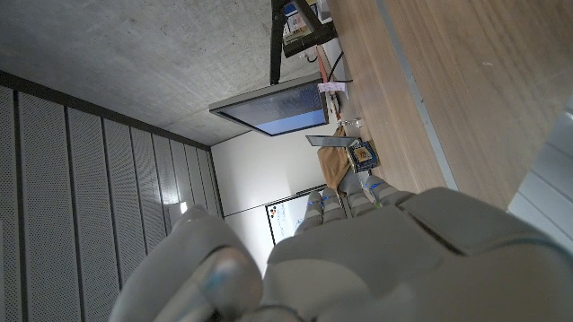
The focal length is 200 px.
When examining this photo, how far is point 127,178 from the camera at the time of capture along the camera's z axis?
58.79 inches

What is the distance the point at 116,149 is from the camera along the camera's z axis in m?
1.482

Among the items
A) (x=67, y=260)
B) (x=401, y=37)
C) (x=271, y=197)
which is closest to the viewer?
(x=401, y=37)

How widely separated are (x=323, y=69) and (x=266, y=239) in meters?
1.823

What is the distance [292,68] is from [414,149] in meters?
1.509

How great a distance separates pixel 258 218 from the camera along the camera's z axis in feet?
7.818

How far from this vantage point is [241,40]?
4.179ft

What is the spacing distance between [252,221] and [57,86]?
1.869 metres

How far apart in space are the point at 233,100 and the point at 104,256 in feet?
4.298

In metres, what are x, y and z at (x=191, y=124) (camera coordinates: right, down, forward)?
(-0.949, -0.335, 2.015)

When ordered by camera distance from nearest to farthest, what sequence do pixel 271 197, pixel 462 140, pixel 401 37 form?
pixel 462 140 < pixel 401 37 < pixel 271 197

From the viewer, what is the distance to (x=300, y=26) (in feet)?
3.263

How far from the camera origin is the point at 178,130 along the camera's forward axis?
206.4 cm

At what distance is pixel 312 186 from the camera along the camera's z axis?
2298 mm

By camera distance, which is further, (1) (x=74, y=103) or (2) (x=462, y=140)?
(1) (x=74, y=103)

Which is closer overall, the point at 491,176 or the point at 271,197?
the point at 491,176

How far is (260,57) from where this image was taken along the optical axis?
1452 millimetres

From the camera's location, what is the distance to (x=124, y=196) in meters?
1.426

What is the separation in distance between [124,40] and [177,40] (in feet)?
0.823

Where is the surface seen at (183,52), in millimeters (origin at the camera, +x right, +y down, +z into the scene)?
(-620, -599, 1231)

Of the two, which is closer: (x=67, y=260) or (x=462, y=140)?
(x=462, y=140)

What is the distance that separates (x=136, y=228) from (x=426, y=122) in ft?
5.915

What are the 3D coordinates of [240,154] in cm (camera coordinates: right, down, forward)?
(-58.6, -6.8, 252.9)
